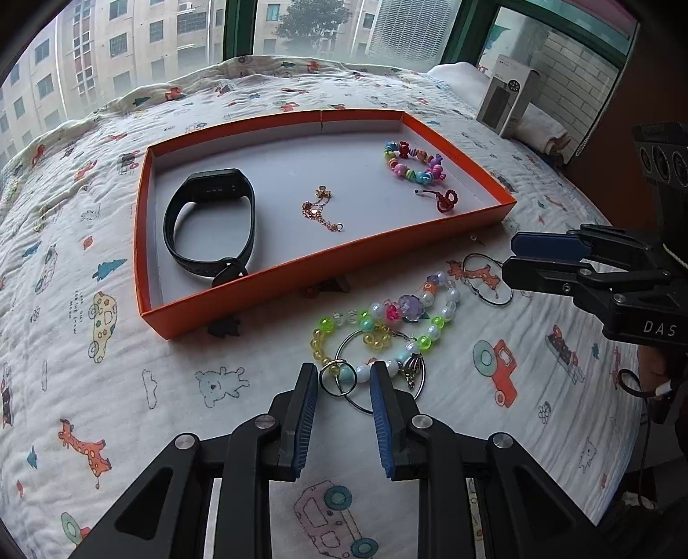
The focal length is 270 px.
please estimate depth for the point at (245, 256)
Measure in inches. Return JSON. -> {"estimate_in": 5.7}
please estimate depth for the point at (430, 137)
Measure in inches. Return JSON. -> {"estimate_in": 10.8}
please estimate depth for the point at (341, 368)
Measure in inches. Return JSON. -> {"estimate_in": 5.1}
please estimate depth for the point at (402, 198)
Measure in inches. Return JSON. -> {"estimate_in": 8.7}
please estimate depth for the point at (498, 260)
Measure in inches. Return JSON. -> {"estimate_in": 7.9}
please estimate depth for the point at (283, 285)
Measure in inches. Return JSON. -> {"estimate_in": 5.5}
